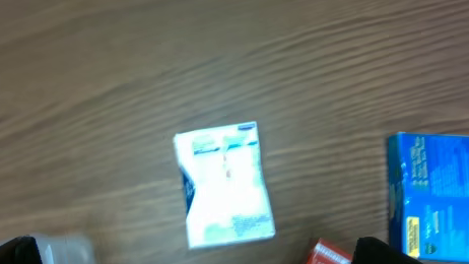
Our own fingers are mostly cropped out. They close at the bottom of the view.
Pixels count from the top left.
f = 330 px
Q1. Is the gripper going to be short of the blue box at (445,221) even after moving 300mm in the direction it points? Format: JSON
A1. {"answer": false}

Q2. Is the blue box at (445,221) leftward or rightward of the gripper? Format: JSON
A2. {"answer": "right"}

